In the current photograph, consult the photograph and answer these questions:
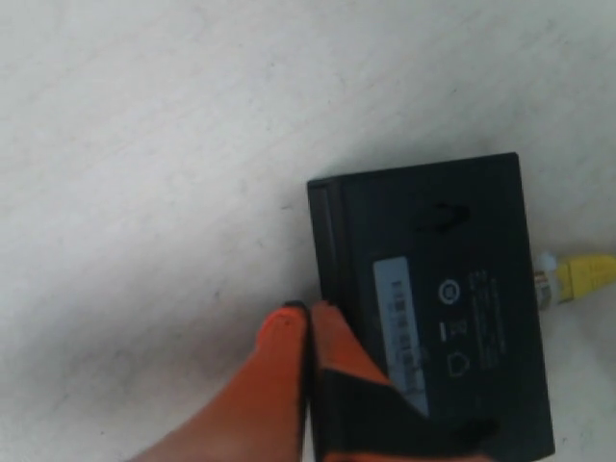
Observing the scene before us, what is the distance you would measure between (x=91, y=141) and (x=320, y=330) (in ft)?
0.23

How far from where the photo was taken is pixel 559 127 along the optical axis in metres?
0.16

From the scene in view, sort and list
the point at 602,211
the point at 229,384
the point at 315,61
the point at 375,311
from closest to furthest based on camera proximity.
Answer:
the point at 229,384
the point at 375,311
the point at 315,61
the point at 602,211

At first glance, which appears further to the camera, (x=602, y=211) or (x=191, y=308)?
(x=602, y=211)

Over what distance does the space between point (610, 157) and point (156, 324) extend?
158mm

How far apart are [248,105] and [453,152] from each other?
0.07 m

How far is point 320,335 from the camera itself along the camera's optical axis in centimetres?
9.7

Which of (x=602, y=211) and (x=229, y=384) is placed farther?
(x=602, y=211)

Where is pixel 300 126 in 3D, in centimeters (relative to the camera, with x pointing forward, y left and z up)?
(13.1, 0.2, 2.3)

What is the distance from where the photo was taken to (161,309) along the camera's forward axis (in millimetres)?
119

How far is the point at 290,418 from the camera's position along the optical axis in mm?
69

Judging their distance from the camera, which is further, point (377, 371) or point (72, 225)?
point (72, 225)

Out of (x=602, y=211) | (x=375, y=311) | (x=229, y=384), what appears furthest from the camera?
(x=602, y=211)

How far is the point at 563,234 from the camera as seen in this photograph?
0.16 m

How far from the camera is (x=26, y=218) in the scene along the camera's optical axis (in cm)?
11.1

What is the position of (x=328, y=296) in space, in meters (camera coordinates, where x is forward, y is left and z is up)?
(0.123, -0.006, -0.023)

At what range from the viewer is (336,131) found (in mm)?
135

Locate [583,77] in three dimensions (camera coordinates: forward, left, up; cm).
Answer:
(16.3, -9.4, 4.5)

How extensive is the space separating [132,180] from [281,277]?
1.81 inches

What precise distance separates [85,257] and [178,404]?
43 mm

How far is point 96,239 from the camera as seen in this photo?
0.378 ft

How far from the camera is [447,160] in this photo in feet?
0.48
